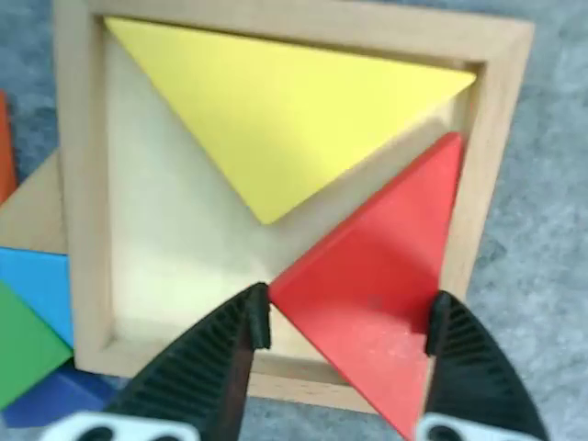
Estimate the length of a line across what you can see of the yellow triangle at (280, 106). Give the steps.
Actual span ≈ 4.8 cm
Endpoints: (262, 221), (290, 44)
Span in pixels = √((290 - 262)² + (221 - 44)²) = 179 px
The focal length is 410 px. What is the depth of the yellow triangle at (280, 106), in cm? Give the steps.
Depth = focal length · actual span / span in pixels = 410 · 4.8 / 179 = 11.0 cm
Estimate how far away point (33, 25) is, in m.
0.119
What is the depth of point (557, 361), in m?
0.136
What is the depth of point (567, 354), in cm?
13.5
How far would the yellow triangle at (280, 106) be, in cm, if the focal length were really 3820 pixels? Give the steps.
Depth = focal length · actual span / span in pixels = 3820 · 4.8 / 179 = 102.4 cm
